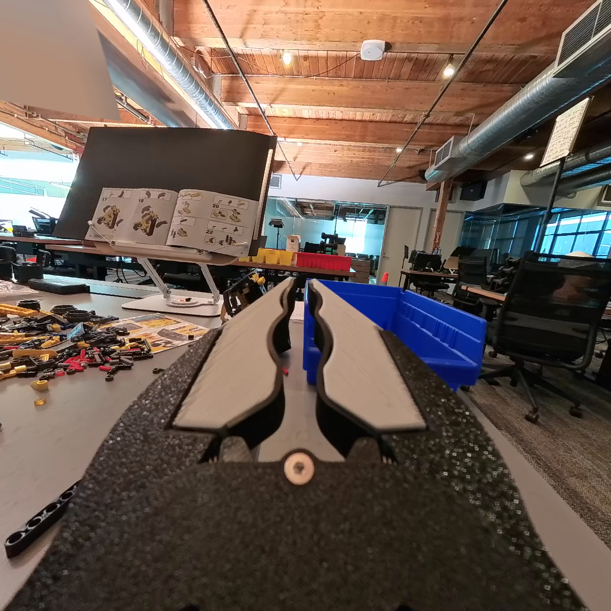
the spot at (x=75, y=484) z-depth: 16cm
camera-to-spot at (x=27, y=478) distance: 17cm
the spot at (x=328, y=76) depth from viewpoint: 383cm
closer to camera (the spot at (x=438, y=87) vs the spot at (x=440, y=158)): the spot at (x=438, y=87)
